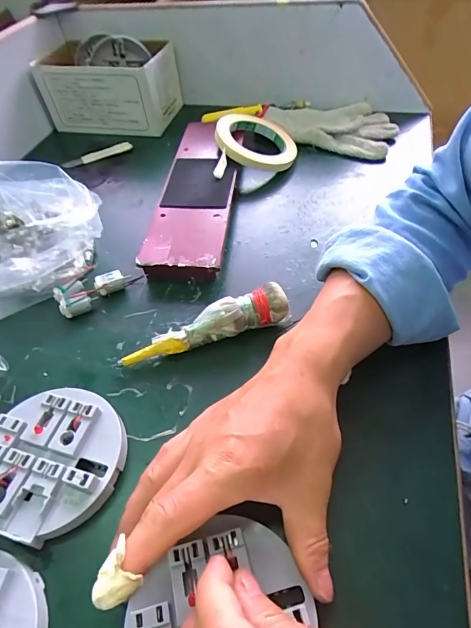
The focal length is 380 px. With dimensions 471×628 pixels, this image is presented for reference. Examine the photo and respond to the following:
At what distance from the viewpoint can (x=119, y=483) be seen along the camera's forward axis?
27.6 centimetres

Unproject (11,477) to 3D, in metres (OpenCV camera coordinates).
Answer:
(-0.152, 0.112, 0.261)

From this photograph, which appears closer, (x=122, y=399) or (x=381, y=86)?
(x=122, y=399)

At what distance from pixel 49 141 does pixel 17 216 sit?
27.0 centimetres

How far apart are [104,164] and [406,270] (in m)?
0.45

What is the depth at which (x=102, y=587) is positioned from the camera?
0.18 metres

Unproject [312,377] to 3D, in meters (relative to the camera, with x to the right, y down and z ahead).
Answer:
(0.049, 0.041, 0.246)

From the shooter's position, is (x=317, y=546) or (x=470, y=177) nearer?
(x=317, y=546)

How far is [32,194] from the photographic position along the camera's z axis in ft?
1.40

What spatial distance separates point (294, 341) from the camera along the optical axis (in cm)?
26.9

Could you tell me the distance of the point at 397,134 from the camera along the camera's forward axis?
0.54m

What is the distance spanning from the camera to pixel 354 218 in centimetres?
44.7

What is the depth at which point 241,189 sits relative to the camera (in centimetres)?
51.1

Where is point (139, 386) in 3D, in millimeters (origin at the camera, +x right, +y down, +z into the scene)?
(-80, 61, 321)

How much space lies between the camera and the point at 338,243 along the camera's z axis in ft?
1.05

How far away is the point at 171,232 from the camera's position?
1.318ft

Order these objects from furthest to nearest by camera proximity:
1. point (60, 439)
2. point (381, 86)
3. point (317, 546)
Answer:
1. point (381, 86)
2. point (60, 439)
3. point (317, 546)

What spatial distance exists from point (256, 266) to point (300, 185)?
162 millimetres

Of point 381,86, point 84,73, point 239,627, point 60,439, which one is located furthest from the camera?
point 381,86

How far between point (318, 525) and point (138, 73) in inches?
22.28

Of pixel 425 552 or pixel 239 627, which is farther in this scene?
pixel 425 552

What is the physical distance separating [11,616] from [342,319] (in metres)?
0.27

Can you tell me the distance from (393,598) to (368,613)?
2.4cm
